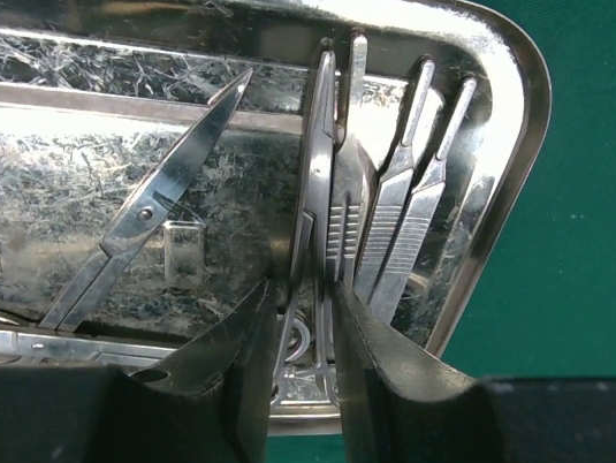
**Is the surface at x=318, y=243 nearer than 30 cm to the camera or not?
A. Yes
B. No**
A

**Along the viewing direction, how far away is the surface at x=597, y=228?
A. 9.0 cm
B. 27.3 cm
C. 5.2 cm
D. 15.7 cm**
D

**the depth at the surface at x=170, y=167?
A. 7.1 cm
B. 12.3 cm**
B

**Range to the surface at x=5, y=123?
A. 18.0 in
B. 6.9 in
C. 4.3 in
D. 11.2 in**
C

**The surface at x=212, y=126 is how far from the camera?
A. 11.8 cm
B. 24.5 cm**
A

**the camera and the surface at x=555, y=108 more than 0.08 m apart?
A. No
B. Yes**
B

